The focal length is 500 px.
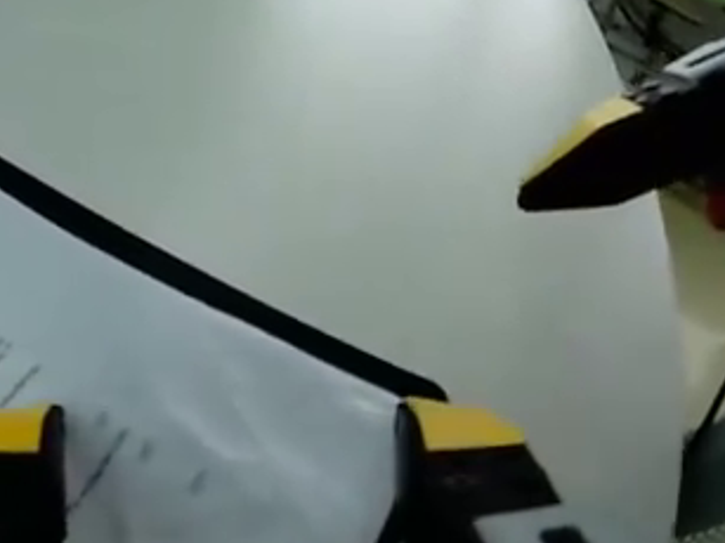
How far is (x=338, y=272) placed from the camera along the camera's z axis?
0.179 metres

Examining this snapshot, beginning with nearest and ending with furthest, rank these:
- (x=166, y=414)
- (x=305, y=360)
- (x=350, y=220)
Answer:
(x=166, y=414), (x=305, y=360), (x=350, y=220)

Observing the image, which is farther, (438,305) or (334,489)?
(438,305)

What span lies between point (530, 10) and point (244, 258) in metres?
0.434

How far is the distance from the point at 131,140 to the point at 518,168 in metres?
0.192

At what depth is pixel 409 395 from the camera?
15.5 centimetres

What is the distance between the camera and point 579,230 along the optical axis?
0.234m

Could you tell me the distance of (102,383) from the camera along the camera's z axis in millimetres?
118

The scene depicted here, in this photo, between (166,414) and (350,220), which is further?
(350,220)

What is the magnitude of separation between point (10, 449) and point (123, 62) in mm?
219

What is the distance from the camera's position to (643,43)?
1.755 meters

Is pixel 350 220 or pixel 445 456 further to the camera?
pixel 350 220

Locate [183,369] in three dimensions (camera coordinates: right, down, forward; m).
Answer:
(-0.047, 0.028, 0.128)

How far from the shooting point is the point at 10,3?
24.0cm

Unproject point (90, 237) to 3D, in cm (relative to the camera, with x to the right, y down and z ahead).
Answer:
(-9.3, -1.0, 15.3)

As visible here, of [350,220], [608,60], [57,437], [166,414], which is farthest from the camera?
[608,60]

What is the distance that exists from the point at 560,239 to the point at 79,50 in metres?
0.273

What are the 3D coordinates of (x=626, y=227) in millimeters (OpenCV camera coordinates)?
(149, -17, 248)

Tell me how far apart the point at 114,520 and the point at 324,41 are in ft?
0.917

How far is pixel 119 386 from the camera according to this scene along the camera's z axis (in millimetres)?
119

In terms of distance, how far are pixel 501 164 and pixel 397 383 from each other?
143 millimetres

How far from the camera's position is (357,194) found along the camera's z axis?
0.207 metres

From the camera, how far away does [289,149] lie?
0.699ft
